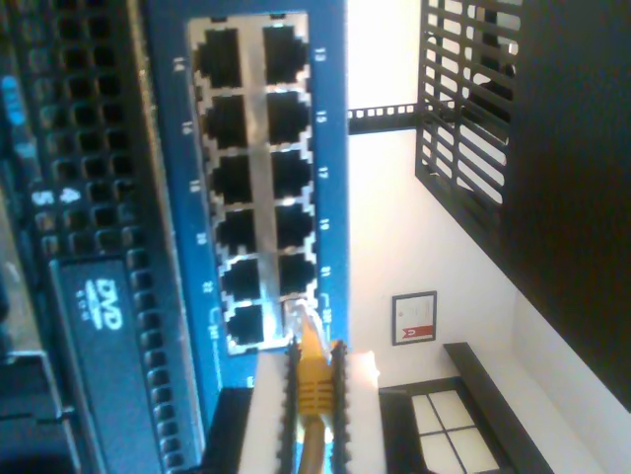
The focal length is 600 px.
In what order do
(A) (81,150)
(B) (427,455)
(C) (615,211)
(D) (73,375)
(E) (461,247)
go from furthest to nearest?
(E) (461,247) > (B) (427,455) > (C) (615,211) > (D) (73,375) > (A) (81,150)

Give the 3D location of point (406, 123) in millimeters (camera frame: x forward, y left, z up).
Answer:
(853, -119, 156)

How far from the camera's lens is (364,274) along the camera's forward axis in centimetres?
308.1

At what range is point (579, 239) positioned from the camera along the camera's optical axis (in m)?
0.32

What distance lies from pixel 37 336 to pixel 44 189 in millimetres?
36

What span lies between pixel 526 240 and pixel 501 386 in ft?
10.28

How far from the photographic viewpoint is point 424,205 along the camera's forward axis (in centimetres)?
293.8

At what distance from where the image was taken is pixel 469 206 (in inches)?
18.24

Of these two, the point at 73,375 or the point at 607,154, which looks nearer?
the point at 73,375

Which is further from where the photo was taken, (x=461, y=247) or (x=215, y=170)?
(x=461, y=247)

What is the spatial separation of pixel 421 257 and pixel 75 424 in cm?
299.6

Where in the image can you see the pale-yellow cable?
(314,379)

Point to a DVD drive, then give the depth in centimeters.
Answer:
(100, 316), 14.1 centimeters

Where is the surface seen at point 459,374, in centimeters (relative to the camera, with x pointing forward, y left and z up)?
(328.6, -74.7, -76.6)

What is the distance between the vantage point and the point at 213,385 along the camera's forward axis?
167 mm

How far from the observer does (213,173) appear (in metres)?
0.14

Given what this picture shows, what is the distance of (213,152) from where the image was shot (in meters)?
0.14

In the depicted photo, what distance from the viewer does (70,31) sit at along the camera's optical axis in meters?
0.12

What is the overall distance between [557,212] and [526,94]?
7.4 cm
